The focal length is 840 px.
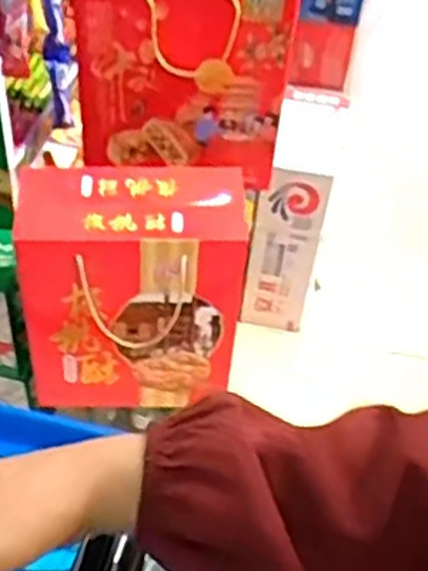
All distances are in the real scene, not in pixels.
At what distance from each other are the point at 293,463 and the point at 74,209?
0.886 metres

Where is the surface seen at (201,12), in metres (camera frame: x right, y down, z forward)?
(-0.020, -0.370, 1.231)

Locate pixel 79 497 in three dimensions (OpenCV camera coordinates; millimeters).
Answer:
(-59, 93, 357)

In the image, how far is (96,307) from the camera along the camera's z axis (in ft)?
4.004

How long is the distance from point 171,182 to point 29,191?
0.219m

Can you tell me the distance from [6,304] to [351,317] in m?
0.993

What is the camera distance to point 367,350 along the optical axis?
206.5 cm

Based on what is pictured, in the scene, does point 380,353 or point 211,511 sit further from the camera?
point 380,353

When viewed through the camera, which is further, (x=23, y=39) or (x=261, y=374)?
(x=261, y=374)

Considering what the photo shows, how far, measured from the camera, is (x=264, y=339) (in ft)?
6.326

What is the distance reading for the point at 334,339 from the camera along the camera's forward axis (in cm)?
204.2

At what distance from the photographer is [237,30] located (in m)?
1.257

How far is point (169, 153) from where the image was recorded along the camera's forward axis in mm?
1401

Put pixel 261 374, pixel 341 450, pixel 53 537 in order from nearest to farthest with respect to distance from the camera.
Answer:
1. pixel 53 537
2. pixel 341 450
3. pixel 261 374

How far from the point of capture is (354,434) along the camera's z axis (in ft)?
1.289

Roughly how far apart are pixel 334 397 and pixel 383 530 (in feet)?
5.642

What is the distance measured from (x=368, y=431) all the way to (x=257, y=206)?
1.300m

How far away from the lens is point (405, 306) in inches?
84.50

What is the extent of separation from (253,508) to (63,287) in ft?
2.818

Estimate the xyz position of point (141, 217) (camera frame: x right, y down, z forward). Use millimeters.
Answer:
(-100, -91, 1183)

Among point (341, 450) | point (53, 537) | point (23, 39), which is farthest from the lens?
point (23, 39)

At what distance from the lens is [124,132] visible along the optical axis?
1357 millimetres
